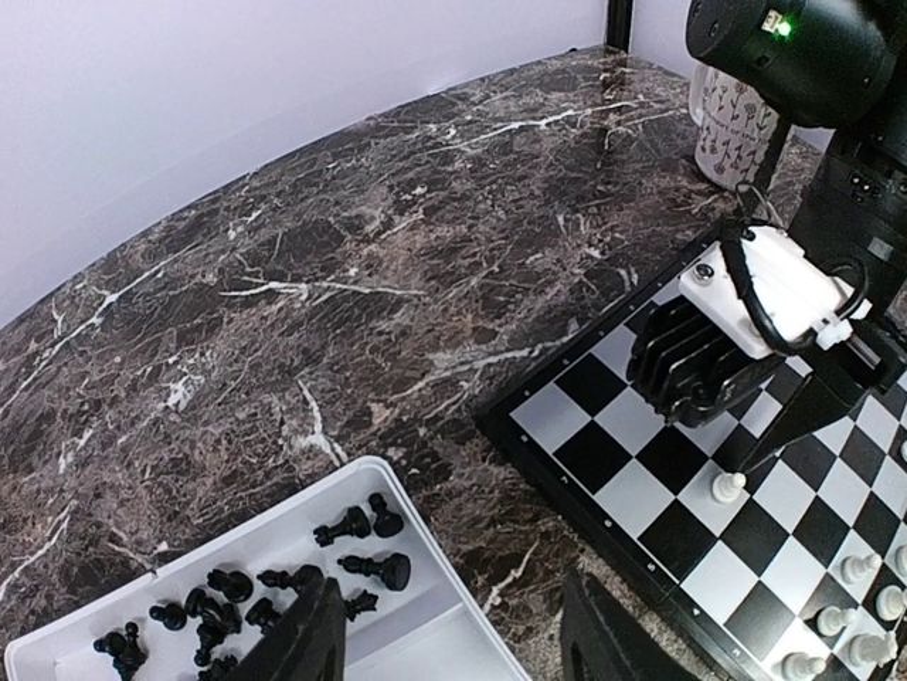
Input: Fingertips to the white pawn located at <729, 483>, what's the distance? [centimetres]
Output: approximately 19.6 centimeters
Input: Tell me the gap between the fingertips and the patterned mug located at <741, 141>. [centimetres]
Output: approximately 42.6 centimeters
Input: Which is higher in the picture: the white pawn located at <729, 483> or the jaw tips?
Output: the white pawn located at <729, 483>
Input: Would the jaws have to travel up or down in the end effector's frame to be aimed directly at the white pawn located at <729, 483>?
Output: down
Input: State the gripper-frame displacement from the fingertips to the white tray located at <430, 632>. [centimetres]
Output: left: 0.8 centimeters; down: 12.5 centimeters; forward: 7.0 centimeters
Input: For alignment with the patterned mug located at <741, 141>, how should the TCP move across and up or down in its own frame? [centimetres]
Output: right: 25.7 centimeters; up: 10.8 centimeters
